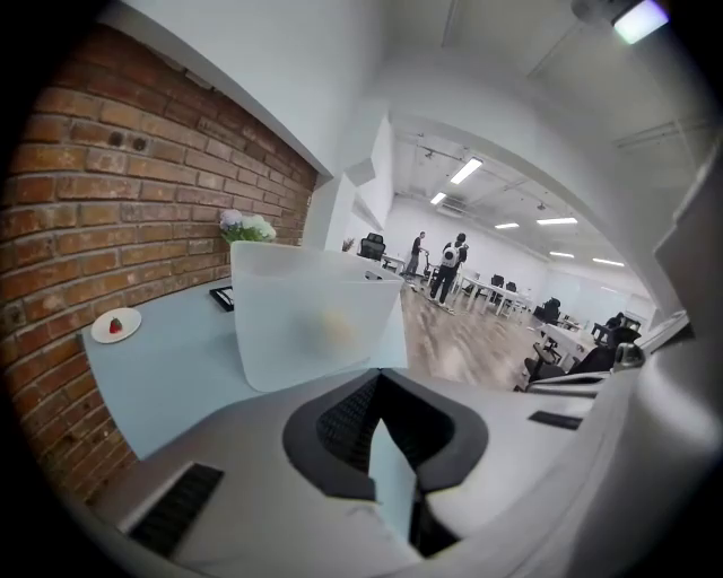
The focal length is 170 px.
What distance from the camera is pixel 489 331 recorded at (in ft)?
9.391

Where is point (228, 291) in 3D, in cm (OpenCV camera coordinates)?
(-50.9, 3.0, 49.6)

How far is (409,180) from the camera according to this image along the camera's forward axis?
433.7cm

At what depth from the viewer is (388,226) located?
5.104 meters

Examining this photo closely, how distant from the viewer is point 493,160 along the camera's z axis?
2.210 meters

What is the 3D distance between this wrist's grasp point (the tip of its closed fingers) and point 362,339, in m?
0.283

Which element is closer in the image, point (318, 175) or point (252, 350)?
point (252, 350)

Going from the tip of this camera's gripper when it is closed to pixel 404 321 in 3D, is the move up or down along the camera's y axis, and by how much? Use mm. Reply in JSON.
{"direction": "down", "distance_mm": 512}

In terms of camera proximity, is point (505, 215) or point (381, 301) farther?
point (505, 215)

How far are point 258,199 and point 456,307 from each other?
4.211 metres

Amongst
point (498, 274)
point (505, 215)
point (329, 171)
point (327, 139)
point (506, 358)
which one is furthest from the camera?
point (498, 274)

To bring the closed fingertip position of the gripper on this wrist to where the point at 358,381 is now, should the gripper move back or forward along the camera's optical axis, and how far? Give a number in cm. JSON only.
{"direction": "back", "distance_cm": 2.1}

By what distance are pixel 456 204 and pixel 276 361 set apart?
581.4 cm

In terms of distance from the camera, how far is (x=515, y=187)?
2669mm

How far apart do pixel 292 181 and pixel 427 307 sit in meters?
3.133

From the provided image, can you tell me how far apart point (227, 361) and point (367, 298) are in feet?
1.079

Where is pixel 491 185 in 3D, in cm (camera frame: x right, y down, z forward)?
(268.0, -220.8, 306.3)

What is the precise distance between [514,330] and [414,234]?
3.806 meters

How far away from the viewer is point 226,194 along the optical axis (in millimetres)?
490

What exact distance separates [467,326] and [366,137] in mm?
3124

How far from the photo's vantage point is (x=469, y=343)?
2225 millimetres

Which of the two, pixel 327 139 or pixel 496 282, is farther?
pixel 496 282

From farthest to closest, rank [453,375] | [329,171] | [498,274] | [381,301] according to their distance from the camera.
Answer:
[498,274]
[453,375]
[329,171]
[381,301]

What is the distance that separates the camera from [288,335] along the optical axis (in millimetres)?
243

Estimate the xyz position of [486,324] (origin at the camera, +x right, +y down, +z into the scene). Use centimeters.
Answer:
(242.0, 88.4, 319.8)

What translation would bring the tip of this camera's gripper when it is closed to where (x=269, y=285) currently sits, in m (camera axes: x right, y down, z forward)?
(-0.139, -0.051, 0.086)

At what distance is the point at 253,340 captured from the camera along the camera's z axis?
0.695ft
